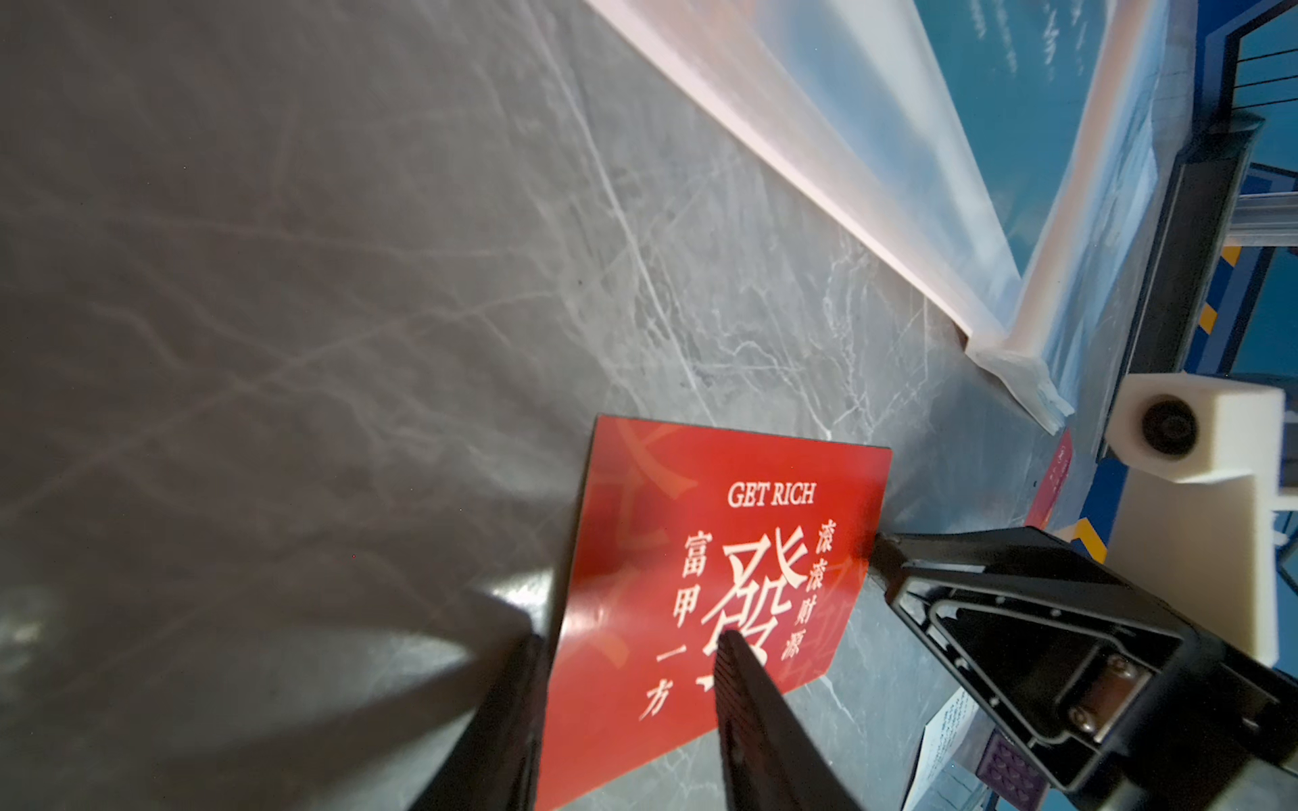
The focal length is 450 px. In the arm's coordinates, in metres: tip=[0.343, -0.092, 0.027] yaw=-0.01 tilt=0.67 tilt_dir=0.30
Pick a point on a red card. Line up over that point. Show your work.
Red card: pixel (717, 555)
Going straight down, the gripper lands at: (602, 618)
Offset right in the image: about 0.038 m
Offset up in the image: about 0.001 m
Image right, in the arm's axes = (cos(yaw), sin(yaw)) = (cos(-0.01), sin(-0.01)) = (1.000, -0.010)
Image up, in the arm's axes = (-sin(yaw), cos(yaw)) = (0.010, 1.000)
Move = offset right * image right + offset up * image up = 0.038 * (1.000, -0.010) + 0.001 * (0.010, 1.000) = (0.038, 0.001) m
Target = tip + move = (0.343, -0.092) + (0.038, 0.001) = (0.381, -0.091) m
Distance to move = sqrt(0.038^2 + 0.001^2) = 0.038 m
Already lined up (within 0.02 m)? 0.038 >= 0.02, so no
